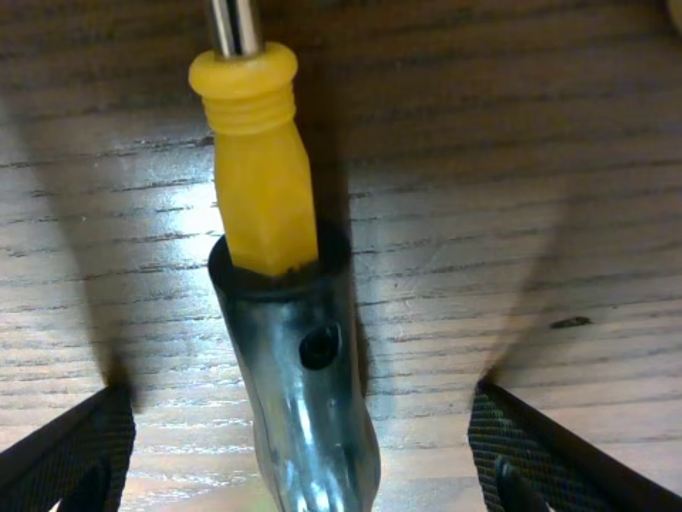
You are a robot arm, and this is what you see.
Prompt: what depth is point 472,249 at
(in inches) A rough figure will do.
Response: 3 inches

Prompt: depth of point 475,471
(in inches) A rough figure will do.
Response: 5 inches

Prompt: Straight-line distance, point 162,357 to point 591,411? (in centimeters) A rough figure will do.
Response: 9 centimeters

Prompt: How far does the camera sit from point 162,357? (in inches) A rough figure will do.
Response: 3 inches

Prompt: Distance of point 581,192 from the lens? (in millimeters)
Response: 67 millimeters

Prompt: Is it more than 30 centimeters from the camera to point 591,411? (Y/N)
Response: N

